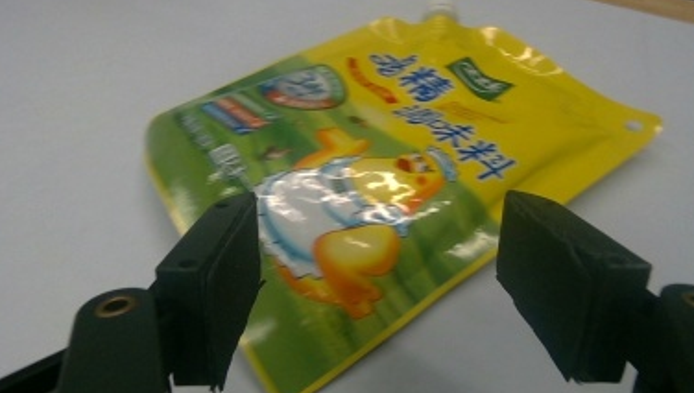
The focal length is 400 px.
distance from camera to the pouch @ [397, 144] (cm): 16.5
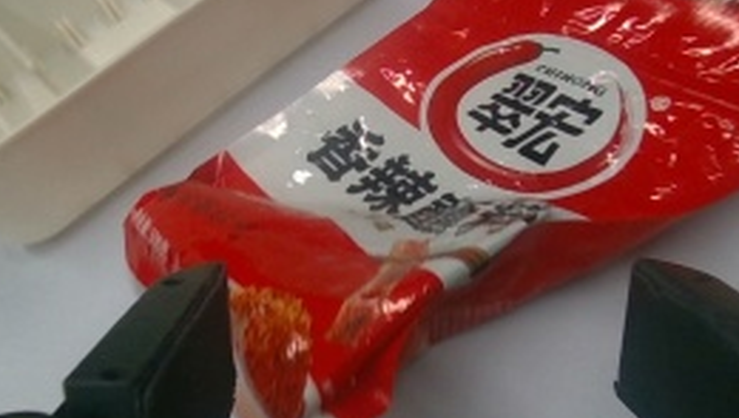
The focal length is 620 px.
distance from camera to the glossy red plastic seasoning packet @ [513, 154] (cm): 21.8
